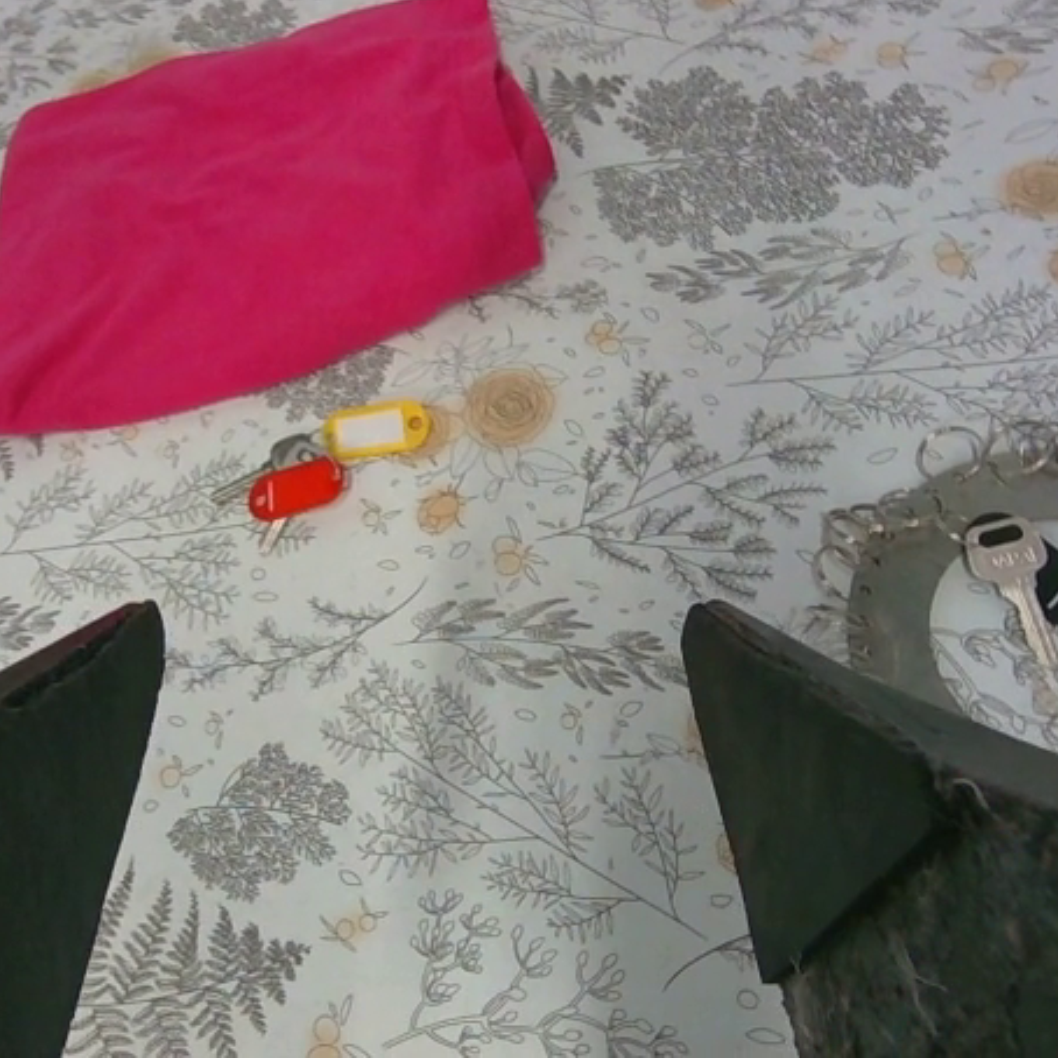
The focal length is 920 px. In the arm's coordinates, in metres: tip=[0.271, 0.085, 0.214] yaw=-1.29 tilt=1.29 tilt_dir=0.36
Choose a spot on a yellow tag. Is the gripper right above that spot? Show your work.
Yellow tag: pixel (388, 427)
Where the gripper would land: (575, 776)
Offset right in the image ≈ -0.072 m
Offset up in the image ≈ 0.149 m
Image right, in the arm's axes = (cos(yaw), sin(yaw)) = (cos(-1.29), sin(-1.29)) = (0.277, -0.961)
Image up, in the arm's axes = (-sin(yaw), cos(yaw)) = (0.961, 0.277)
Move = offset right · image right + offset up · image up = -0.072 · (0.277, -0.961) + 0.149 · (0.961, 0.277) = (0.123, 0.110) m
New position = tip + move = (0.271, 0.085) + (0.123, 0.110) = (0.394, 0.195) m
Distance to move = √(0.123² + 0.110²) = 0.165 m
Lined up (within 0.02 m)? 0.165 ≥ 0.02, so no
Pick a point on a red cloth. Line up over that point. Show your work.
Red cloth: pixel (227, 220)
Where the gripper would land: (575, 776)
Offset right in the image ≈ -0.153 m
Offset up in the image ≈ 0.269 m
Image right, in the arm's axes = (cos(yaw), sin(yaw)) = (cos(-1.29), sin(-1.29)) = (0.277, -0.961)
Image up, in the arm's axes = (-sin(yaw), cos(yaw)) = (0.961, 0.277)
Move = offset right · image right + offset up · image up = -0.153 · (0.277, -0.961) + 0.269 · (0.961, 0.277) = (0.216, 0.222) m
New position = tip + move = (0.271, 0.085) + (0.216, 0.222) = (0.487, 0.307) m
Distance to move = √(0.216² + 0.222²) = 0.310 m
Lined up before the move (within 0.02 m)? 0.310 ≥ 0.02, so no
